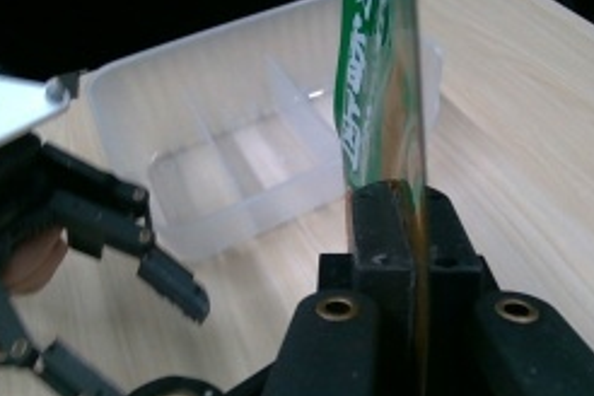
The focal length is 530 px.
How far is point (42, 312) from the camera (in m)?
0.36
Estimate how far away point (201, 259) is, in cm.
37.3
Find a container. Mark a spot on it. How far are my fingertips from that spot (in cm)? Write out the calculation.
Where the fingertips would meet: pixel (383, 214), depth ≈ 11.2 cm
Container: pixel (213, 105), depth ≈ 44.7 cm
Ahead = object depth - fingertip depth = 44.7 - 11.2 = 33.5 cm
Right of the fingertips ≈ -11.8 cm
Down from the fingertips ≈ -7.3 cm
Distance = √(ahead² + right² + down²) = √(33.5² + (-11.8)² + (-7.3)²) = 36.3 cm
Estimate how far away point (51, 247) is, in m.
0.25
